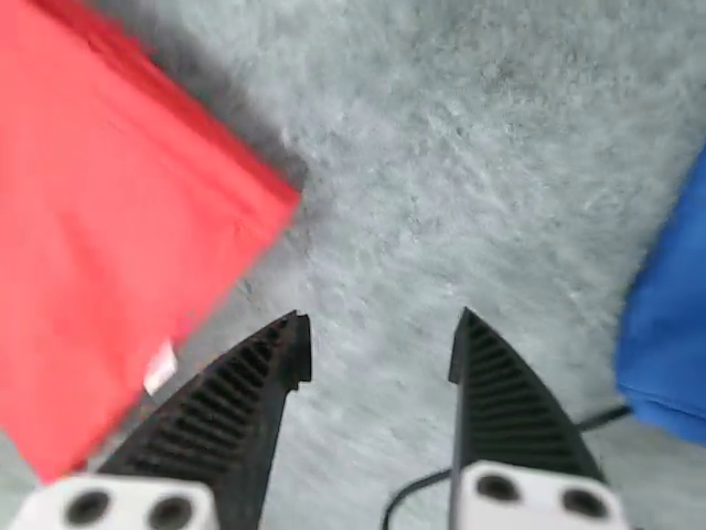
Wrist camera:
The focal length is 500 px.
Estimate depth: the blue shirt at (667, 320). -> Roughly 170 mm.
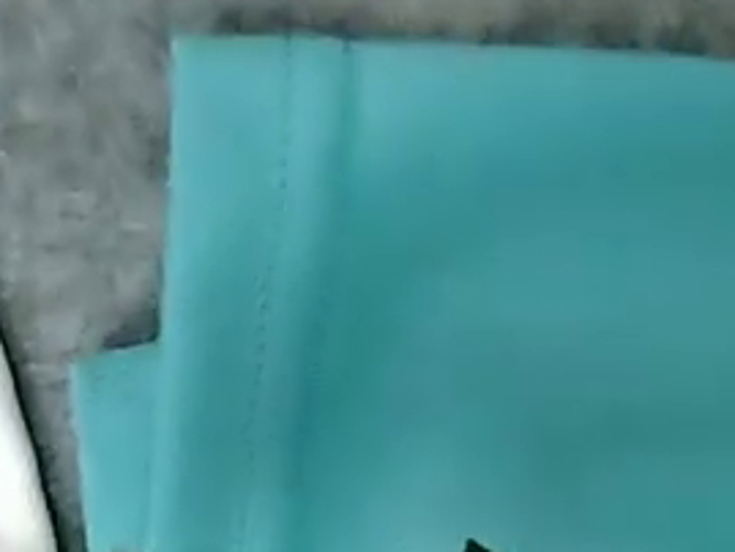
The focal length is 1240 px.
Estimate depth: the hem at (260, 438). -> Roughly 151 mm.
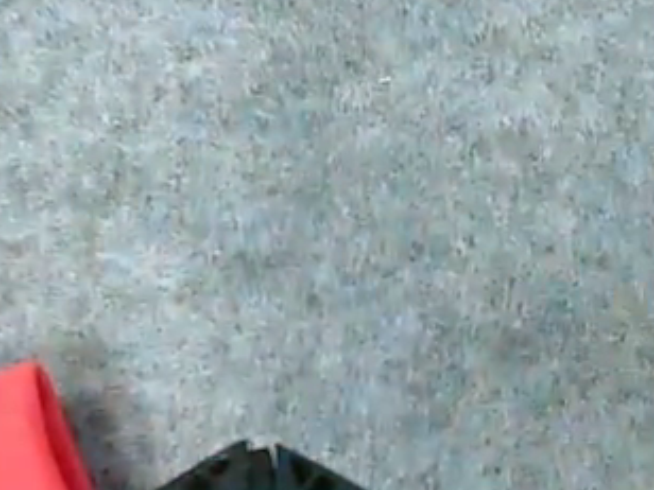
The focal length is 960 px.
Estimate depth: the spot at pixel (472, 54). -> Roughly 207 mm.
